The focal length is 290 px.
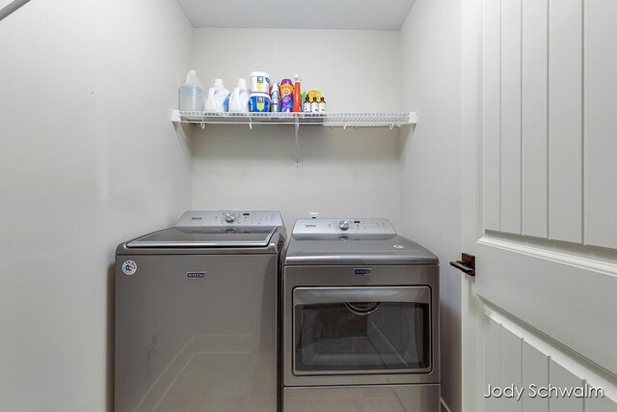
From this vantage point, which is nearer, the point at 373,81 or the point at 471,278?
the point at 471,278

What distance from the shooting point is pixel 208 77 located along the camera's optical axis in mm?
2219

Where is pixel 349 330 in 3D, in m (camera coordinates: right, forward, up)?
(0.19, 1.35, -0.58)

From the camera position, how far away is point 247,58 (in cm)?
222

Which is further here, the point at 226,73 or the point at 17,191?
the point at 226,73

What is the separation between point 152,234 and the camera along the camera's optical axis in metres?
1.53

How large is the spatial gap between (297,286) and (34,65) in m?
1.22

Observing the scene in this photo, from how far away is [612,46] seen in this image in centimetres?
56

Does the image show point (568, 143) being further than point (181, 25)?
No

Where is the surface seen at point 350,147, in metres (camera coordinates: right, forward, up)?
(0.33, 2.26, 0.46)

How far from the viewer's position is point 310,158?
2.25 metres

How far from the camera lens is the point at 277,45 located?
2225 mm

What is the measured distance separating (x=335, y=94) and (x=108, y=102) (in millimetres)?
1520

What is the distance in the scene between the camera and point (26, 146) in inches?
35.6

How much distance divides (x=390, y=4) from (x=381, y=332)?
6.65ft

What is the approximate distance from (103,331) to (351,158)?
1828 mm

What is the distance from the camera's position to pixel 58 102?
1.01 metres

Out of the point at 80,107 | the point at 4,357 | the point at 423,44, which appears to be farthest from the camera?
the point at 423,44

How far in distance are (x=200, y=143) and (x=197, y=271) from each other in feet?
4.07

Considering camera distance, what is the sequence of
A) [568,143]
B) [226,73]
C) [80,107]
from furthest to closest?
[226,73] → [80,107] → [568,143]

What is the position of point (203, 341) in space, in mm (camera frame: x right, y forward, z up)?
(-472, 1312, -609)

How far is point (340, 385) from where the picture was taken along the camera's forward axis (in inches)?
52.5

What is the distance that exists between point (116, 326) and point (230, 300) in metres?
0.51
